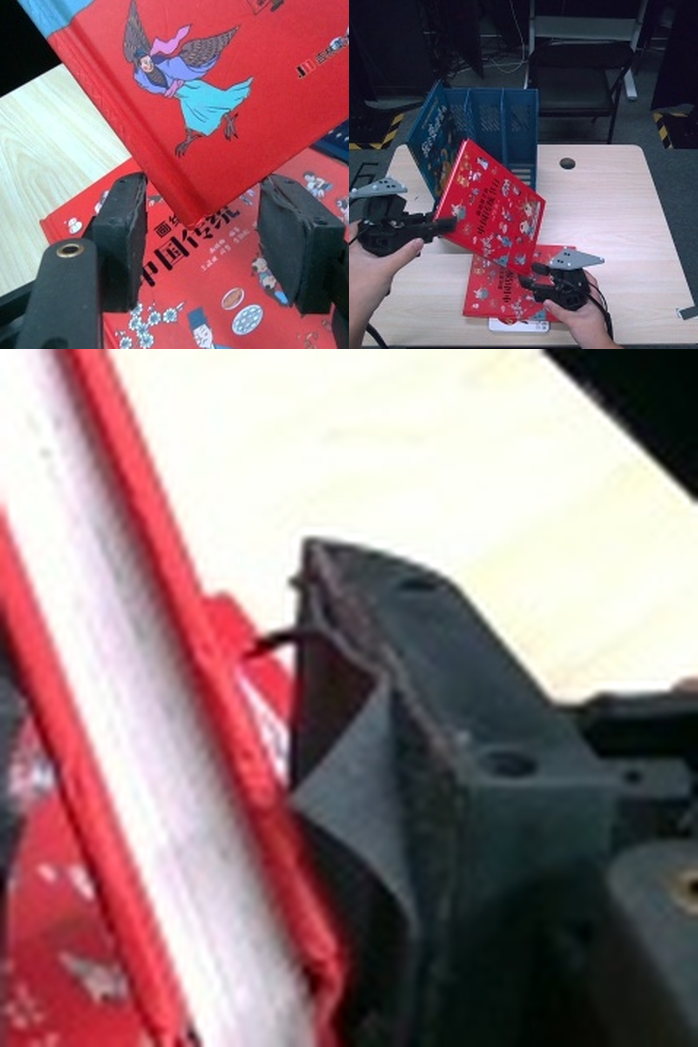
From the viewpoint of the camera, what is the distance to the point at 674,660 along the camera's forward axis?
23.08 inches

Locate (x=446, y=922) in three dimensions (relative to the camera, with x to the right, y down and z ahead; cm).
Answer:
(0.5, 1.2, 8.3)

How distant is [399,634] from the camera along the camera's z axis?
3.87 inches

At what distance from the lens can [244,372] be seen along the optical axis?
1.847ft

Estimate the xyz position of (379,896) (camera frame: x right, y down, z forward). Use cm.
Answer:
(0.1, 1.2, 8.9)

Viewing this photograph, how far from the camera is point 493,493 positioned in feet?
1.941

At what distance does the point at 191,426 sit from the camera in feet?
1.749

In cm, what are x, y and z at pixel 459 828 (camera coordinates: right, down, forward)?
(0.5, 0.7, 8.1)

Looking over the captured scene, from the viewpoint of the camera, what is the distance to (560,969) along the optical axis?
0.081m

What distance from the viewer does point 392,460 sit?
57.5 centimetres

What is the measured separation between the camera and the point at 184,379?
545 millimetres

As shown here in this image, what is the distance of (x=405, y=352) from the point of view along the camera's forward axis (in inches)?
24.25
